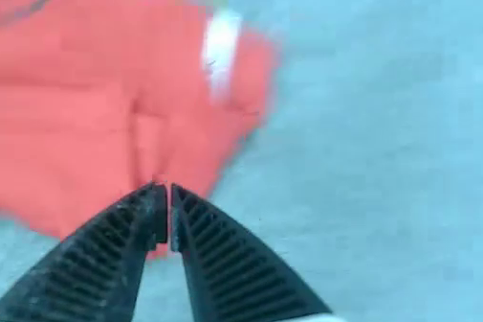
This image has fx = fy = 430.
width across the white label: 1.8 centimetres
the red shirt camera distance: 21.6 centimetres
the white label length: 4.2 centimetres
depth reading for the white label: 23.1 centimetres
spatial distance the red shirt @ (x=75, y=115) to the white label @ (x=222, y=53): 8.3 centimetres
